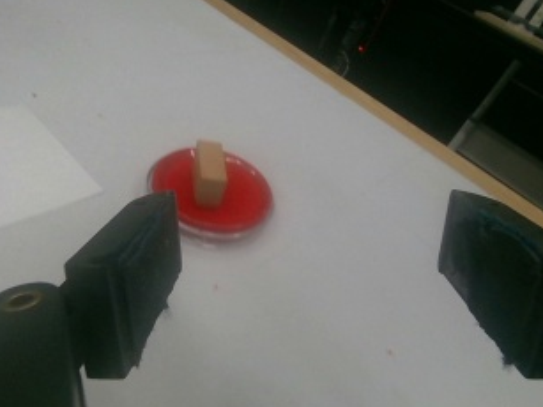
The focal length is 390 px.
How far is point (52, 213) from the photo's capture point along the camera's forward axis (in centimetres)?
20.6

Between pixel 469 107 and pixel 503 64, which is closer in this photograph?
pixel 503 64

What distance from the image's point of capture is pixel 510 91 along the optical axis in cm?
141.3

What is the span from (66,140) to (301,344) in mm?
193

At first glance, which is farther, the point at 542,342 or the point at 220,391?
the point at 220,391

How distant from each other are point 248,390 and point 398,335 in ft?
0.322

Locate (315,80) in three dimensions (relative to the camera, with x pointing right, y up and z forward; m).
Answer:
(0.054, 0.150, 0.468)

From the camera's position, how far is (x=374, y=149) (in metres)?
0.382

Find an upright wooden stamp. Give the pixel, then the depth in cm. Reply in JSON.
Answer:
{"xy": [209, 174], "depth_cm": 21.3}

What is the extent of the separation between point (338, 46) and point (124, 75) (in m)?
1.679

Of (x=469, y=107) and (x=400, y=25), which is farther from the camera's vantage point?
(x=400, y=25)

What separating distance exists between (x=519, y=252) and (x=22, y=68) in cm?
34.2

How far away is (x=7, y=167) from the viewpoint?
0.717 feet

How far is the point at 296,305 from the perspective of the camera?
0.700ft

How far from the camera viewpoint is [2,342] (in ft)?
0.179

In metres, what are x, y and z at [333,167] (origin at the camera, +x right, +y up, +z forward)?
(0.054, 0.031, 0.333)

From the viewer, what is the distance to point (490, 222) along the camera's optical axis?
8.0cm

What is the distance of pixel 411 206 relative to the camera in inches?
12.92
